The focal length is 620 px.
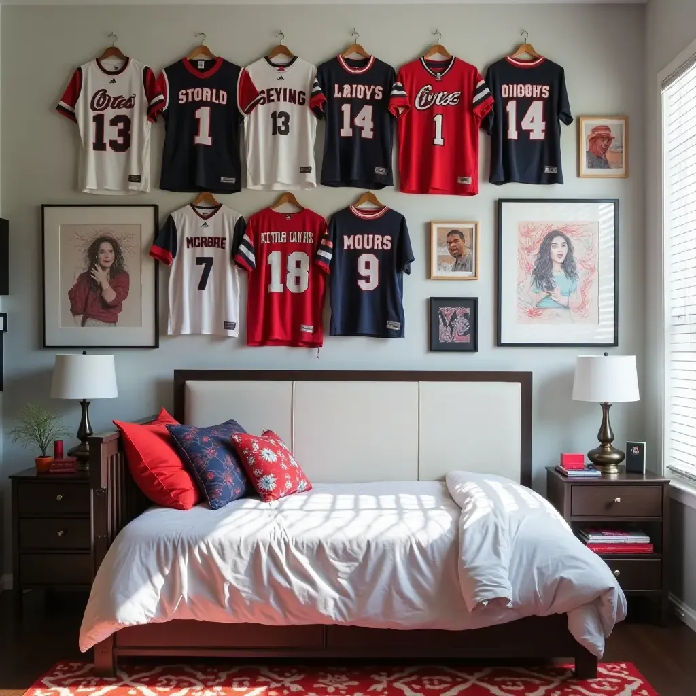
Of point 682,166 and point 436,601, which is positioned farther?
point 682,166

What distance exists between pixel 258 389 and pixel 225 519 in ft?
3.00

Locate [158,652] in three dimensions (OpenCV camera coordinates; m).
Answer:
(-0.71, 1.13, 2.31)

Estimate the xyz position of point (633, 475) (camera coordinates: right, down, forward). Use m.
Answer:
(1.35, 0.60, 2.94)

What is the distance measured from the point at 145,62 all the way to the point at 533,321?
2460mm

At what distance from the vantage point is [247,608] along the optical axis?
2.26 m

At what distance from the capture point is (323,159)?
3.24 m

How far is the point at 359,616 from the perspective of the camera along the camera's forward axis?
2248mm

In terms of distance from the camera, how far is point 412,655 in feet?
7.57

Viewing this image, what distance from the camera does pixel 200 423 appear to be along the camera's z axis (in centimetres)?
319

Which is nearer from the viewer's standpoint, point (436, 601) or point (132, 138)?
point (436, 601)

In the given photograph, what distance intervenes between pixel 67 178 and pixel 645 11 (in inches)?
124

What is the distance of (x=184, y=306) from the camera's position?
10.6 ft

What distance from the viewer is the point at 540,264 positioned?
3273 mm

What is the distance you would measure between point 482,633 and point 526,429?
1196 millimetres

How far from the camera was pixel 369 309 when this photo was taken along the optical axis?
323 cm

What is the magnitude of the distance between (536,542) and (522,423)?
1.02 metres

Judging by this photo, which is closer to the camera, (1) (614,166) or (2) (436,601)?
(2) (436,601)

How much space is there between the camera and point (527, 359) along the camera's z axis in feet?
10.8

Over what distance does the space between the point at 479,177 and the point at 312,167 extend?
881mm

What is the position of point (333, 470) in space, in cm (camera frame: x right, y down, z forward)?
(-7, 62, 316)
